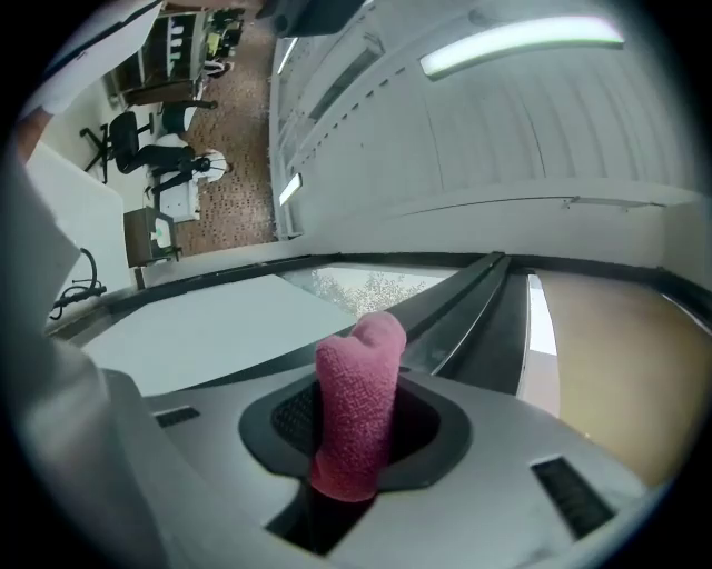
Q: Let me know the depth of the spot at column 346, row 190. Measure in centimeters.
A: 183.7 centimeters.
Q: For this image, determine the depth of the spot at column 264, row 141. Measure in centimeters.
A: 273.8 centimeters.
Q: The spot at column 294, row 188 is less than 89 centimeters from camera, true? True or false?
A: False.
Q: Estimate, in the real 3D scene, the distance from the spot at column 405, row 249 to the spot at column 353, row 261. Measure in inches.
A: 22.2 inches.
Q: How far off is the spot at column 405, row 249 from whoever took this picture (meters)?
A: 1.308 meters.
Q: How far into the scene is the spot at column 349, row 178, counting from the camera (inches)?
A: 68.8 inches.
